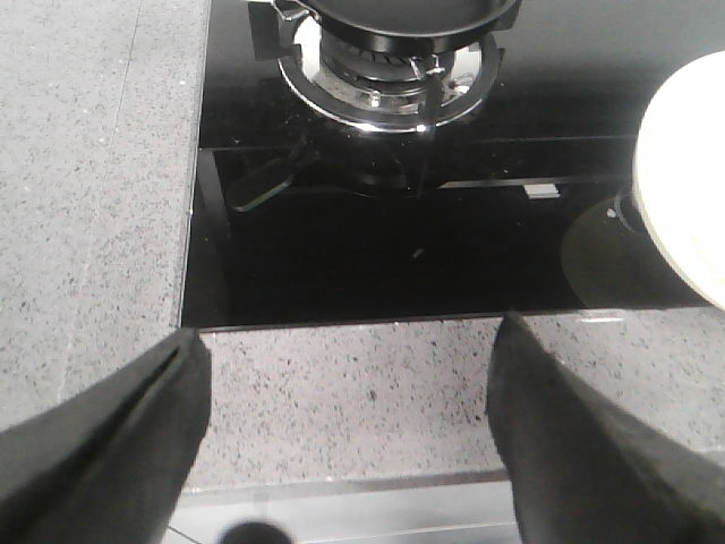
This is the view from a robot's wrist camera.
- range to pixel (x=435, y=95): 38 cm
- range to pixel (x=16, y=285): 34 cm
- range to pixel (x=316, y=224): 37 cm
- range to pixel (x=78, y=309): 33 cm
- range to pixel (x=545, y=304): 34 cm
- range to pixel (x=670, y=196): 32 cm
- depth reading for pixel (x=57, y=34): 46 cm
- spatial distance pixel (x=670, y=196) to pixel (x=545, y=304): 9 cm
